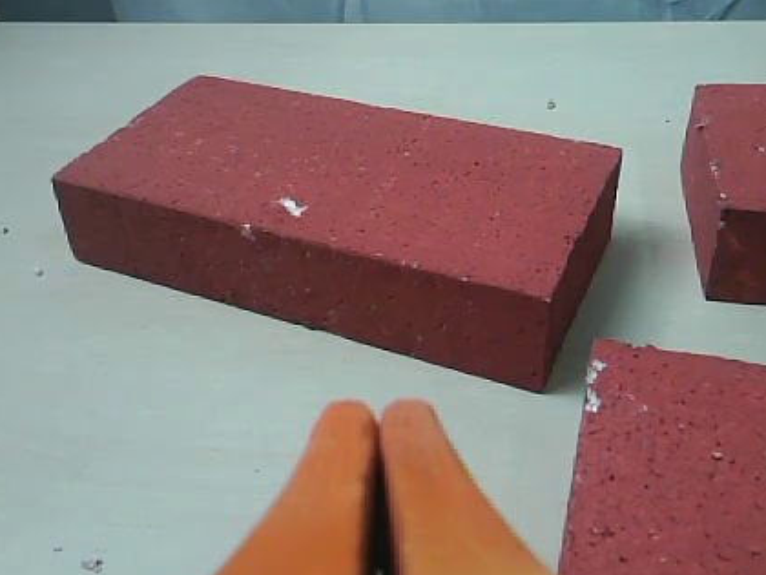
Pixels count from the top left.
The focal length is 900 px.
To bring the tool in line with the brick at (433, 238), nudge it right.
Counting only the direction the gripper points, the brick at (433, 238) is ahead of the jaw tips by two hundred thirty-nine millimetres.
